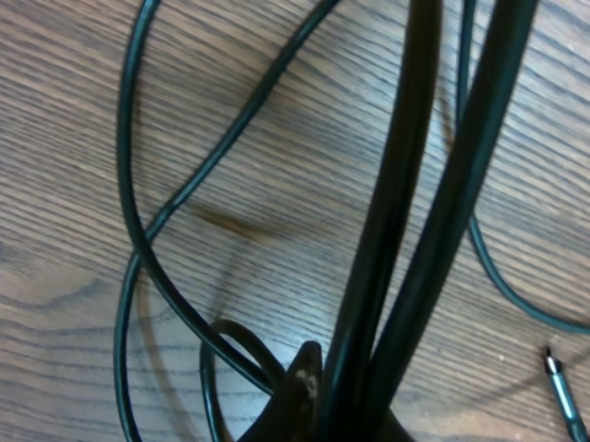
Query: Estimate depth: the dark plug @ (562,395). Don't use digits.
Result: sixteen centimetres
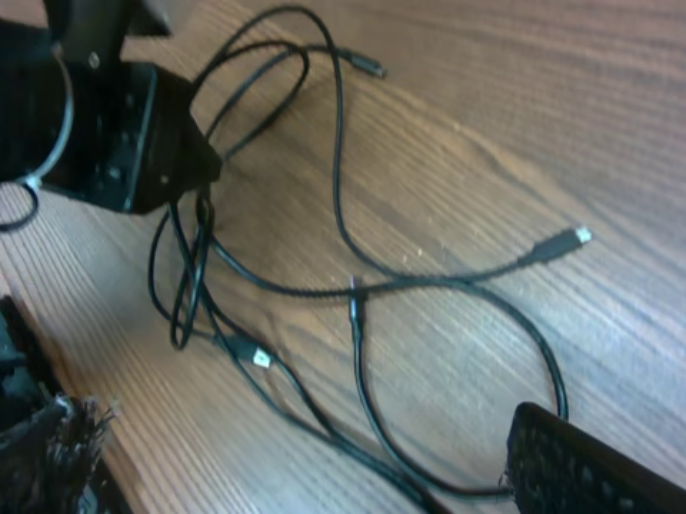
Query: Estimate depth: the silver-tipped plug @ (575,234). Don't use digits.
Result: twenty-eight centimetres
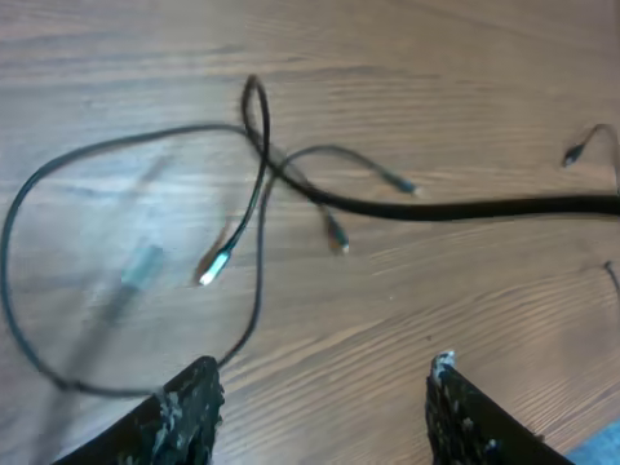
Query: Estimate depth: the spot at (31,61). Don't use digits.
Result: thirty-two centimetres
